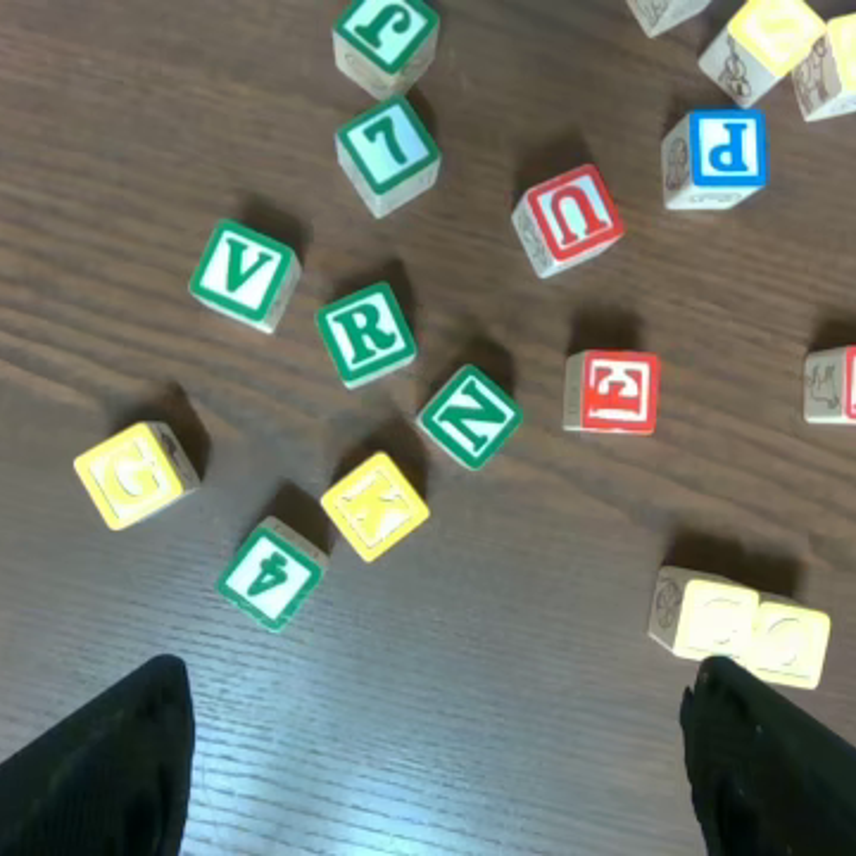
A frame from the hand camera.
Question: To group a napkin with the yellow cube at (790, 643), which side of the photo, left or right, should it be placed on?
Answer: Right.

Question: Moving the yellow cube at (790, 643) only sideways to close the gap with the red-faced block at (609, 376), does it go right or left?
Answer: Left.

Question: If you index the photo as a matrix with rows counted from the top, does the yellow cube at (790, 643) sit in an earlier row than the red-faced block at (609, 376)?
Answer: No.

